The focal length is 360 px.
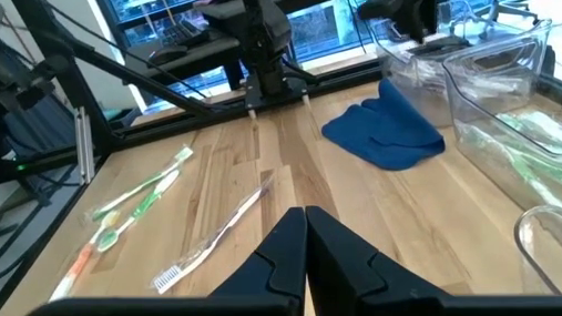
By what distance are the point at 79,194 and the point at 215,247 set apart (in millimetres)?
337

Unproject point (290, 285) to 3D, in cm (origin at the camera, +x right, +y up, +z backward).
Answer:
(0.2, -2.1, -6.1)

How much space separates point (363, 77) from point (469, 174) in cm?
34.7

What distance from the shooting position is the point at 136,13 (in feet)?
11.05

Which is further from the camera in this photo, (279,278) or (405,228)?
(405,228)

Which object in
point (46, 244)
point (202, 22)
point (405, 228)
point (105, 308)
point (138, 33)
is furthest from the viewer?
point (138, 33)

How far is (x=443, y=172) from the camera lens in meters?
0.41

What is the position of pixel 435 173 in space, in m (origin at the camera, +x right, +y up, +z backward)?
(0.177, -0.018, -0.416)

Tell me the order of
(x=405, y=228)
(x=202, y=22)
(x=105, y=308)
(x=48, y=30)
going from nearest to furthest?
(x=105, y=308)
(x=405, y=228)
(x=48, y=30)
(x=202, y=22)

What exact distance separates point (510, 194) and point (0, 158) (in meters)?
0.88

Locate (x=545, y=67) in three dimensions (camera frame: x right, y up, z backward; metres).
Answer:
(0.363, 0.125, -0.494)

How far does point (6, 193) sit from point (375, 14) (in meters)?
3.14

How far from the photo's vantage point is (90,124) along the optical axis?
0.69 m

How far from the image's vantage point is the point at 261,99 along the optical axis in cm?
70.1

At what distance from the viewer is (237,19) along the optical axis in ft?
3.50

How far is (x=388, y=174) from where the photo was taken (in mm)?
437

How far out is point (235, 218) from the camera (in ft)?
1.44

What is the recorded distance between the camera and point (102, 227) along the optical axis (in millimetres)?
492

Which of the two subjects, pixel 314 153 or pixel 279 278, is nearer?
pixel 279 278

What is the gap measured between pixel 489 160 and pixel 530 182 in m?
0.05

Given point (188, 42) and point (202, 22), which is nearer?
point (188, 42)

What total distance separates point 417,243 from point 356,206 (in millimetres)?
83

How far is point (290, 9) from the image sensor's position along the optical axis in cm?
114.9
